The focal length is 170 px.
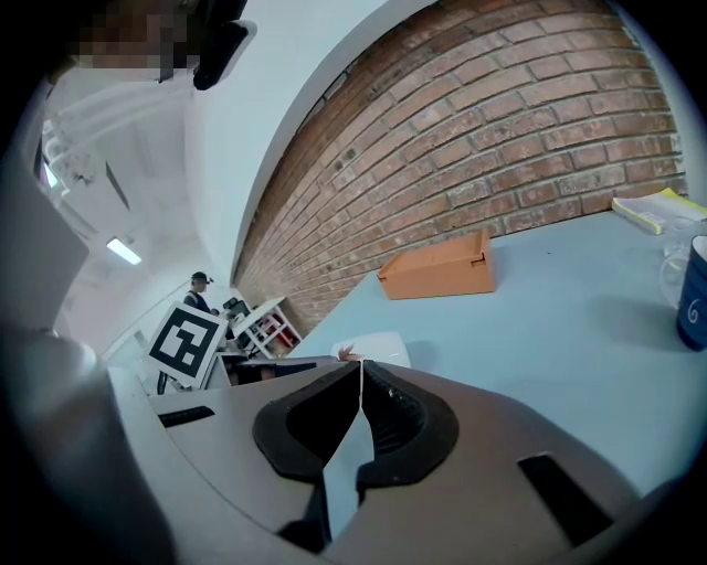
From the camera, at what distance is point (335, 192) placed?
2.027ft

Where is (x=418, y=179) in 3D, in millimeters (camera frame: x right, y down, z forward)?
(173, -298, 431)

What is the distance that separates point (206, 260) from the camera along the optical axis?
124.88 inches

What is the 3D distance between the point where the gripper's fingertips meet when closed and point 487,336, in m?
0.20

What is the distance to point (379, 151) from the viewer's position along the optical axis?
1.446 ft

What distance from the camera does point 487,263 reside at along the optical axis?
0.734 feet

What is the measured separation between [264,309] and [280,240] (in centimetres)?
89.7

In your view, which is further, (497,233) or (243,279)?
(243,279)

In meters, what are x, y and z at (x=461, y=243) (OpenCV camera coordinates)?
(0.218, -0.080, 0.319)

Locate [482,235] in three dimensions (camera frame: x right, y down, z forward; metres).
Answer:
(0.228, -0.084, 0.262)

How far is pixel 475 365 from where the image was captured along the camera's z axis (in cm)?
16.5

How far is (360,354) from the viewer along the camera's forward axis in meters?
0.19

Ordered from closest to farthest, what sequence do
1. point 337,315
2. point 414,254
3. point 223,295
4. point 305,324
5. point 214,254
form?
1. point 414,254
2. point 337,315
3. point 305,324
4. point 214,254
5. point 223,295

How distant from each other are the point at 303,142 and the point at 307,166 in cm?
10.1

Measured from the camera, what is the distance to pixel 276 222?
97.3 cm

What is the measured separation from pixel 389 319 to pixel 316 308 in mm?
1041

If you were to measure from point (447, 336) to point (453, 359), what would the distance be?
45 millimetres

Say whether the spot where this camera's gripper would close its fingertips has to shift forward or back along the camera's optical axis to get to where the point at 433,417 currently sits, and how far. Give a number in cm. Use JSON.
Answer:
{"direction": "back", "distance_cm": 6.0}

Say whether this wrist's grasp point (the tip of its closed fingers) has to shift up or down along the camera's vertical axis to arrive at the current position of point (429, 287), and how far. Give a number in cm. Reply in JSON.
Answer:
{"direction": "up", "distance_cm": 3.9}

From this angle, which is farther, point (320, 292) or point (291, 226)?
point (320, 292)

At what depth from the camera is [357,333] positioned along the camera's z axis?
1.208 ft

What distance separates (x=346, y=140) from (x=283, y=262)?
978 mm

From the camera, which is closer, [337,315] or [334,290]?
[337,315]

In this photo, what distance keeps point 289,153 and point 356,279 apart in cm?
68.3

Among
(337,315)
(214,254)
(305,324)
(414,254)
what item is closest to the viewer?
(414,254)

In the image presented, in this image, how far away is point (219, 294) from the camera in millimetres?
3239

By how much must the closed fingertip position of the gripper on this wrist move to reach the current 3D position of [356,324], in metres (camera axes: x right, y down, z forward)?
(0.000, 0.057, 0.298)
